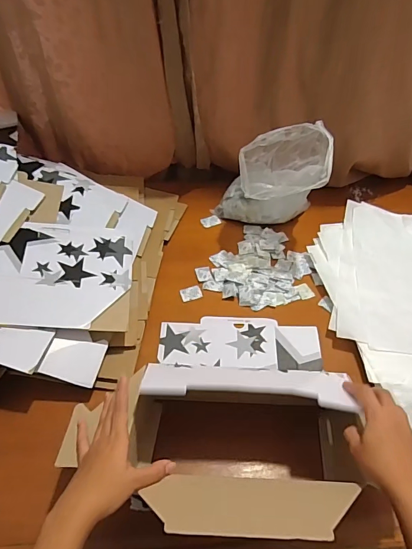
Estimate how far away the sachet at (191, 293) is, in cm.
76.1
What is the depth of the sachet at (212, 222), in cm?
89.2
